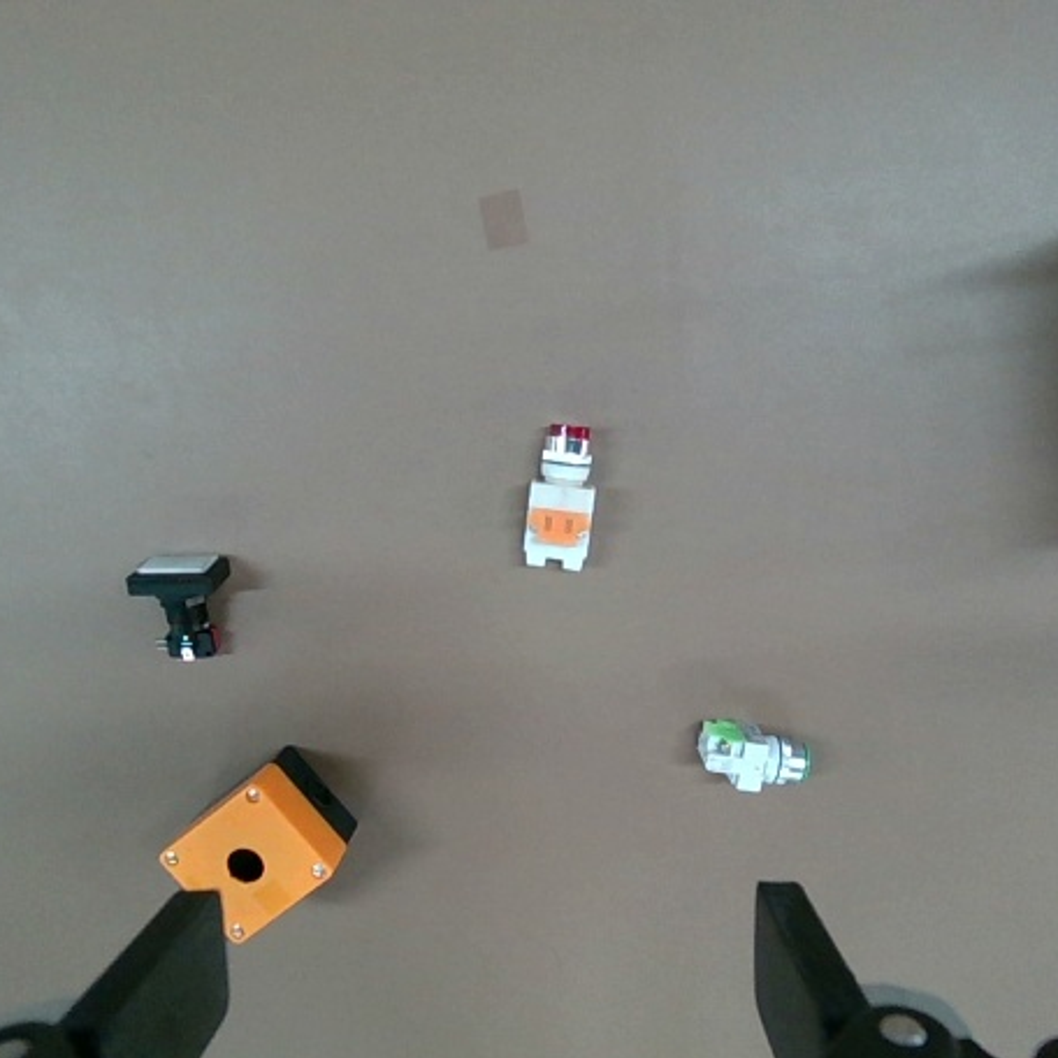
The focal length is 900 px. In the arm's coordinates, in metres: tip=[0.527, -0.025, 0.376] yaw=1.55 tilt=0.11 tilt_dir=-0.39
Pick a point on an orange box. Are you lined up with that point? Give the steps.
Orange box: at (270, 845)
Where the gripper would land: (558, 557)
Gap right in the image: about -0.167 m
Gap up in the image: about -0.159 m
Image right, in the arm's axes = (cos(yaw), sin(yaw)) = (cos(1.55), sin(1.55)) = (0.021, 1.000)
Image up, in the arm's axes = (-sin(yaw), cos(yaw)) = (-1.000, 0.021)
Move = gap right * image right + gap up * image up = -0.167 * (0.021, 1.000) + (-0.159) * (-1.000, 0.021) = (0.155, -0.170) m
New position = tip + move = (0.527, -0.025) + (0.155, -0.170) = (0.682, -0.195) m
Length of the move = sqrt(0.155^2 + (-0.170)^2) = 0.230 m
Lined up (within 0.02 m)? 0.230 >= 0.02, so no
